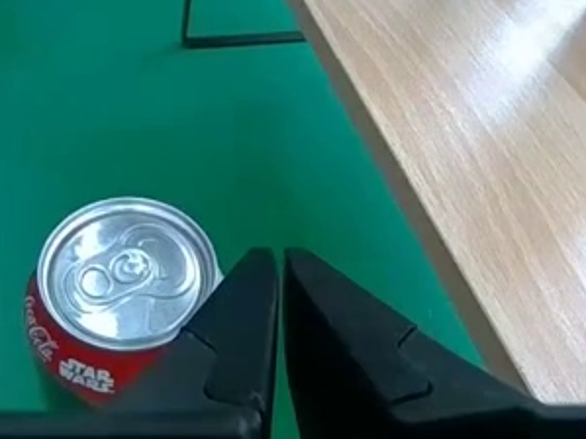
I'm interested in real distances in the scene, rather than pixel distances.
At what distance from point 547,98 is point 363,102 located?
7.5cm

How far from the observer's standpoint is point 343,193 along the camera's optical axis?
15.42 inches

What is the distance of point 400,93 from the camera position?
9.13 inches

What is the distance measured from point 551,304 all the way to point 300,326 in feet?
0.390

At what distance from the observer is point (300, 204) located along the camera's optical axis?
37.9 centimetres

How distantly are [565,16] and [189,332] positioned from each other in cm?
27.1

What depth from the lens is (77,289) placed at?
0.184m

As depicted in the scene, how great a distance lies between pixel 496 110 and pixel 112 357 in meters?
0.158

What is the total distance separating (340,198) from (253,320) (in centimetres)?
31.4

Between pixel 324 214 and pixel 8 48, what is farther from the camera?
pixel 8 48

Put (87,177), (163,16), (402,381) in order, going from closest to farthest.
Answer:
(402,381) < (87,177) < (163,16)

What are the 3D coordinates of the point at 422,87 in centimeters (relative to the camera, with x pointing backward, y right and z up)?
(-23.7, 4.7, 4.9)

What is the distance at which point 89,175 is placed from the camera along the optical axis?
14.19 inches

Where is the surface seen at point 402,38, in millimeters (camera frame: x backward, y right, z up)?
(-253, 43, 72)

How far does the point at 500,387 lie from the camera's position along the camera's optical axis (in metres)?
0.066

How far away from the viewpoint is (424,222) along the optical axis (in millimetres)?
201

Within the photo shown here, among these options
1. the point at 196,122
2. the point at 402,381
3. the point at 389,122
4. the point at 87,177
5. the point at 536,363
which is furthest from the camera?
the point at 196,122

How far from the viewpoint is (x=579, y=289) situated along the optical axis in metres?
0.192

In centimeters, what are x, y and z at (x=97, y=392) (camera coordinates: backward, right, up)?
(-18.5, -5.7, -5.0)

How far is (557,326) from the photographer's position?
0.182 m

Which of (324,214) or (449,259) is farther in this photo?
(324,214)

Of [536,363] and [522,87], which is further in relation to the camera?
[522,87]

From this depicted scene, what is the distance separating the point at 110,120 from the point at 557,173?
268mm
